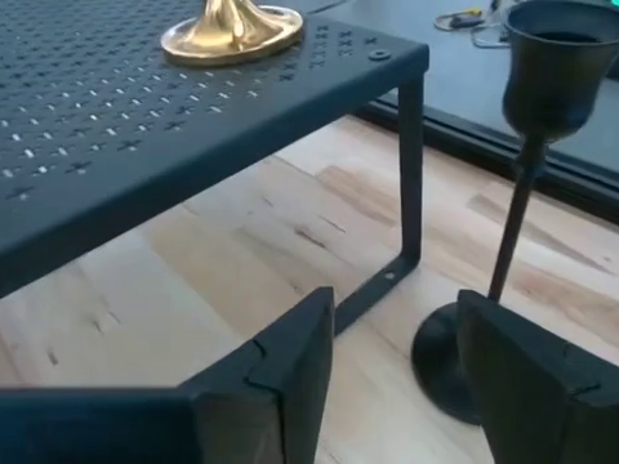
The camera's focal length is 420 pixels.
(1) If a crop mistakenly cut the part of the black holder at x=552, y=26 out of the photo, which half was kept, left or right?
Solution: left
(2) Should the operator aim the camera further right or left to frame the black holder at x=552, y=26 in the middle?
Solution: right
